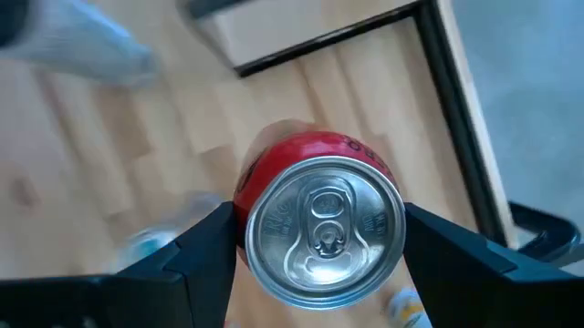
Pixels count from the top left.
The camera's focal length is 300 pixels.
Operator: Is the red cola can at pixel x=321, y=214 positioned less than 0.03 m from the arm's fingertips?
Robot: Yes.
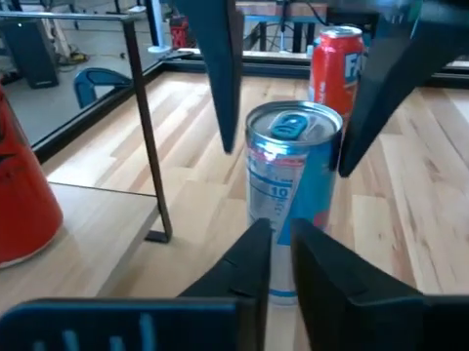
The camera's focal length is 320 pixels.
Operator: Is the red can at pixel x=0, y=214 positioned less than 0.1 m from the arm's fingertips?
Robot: No.
